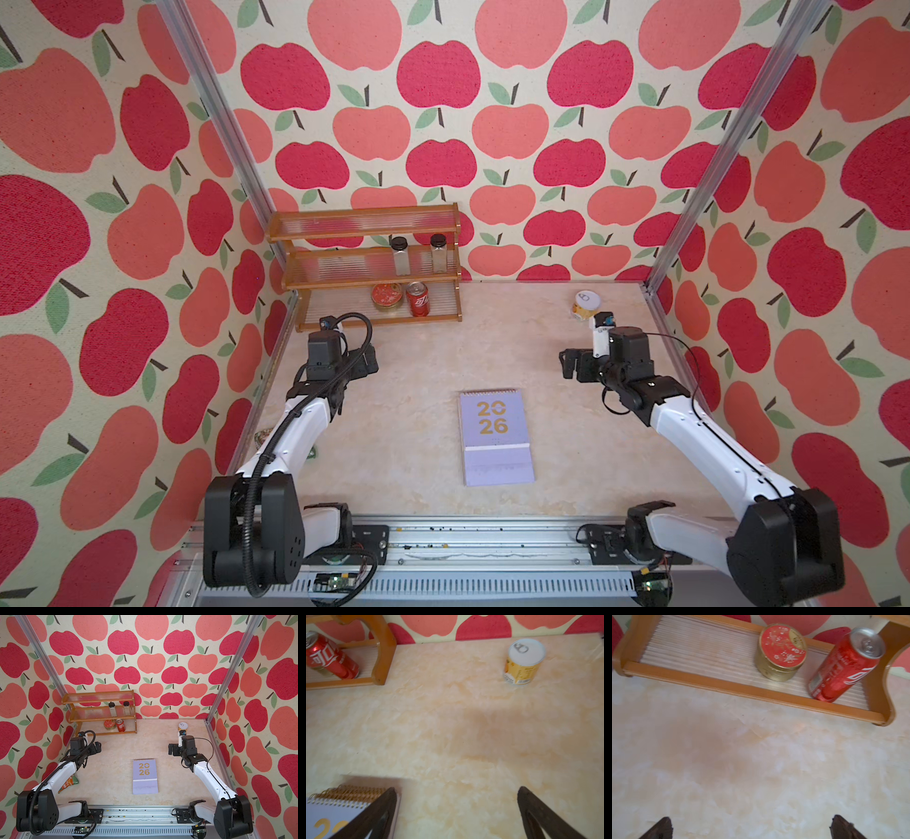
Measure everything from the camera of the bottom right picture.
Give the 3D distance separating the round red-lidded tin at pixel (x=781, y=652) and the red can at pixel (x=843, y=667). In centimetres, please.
Somewhere around 11.1 cm.
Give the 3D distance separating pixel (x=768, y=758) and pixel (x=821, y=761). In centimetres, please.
Somewhere around 9.5 cm.
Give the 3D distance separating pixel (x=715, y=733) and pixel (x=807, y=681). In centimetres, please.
Somewhere around 22.6 cm.
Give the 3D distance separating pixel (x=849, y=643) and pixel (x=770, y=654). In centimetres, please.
Somewhere around 12.4 cm.
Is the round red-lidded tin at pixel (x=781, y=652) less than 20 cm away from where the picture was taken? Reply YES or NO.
NO
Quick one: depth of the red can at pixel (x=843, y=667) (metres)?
Around 0.250 m.
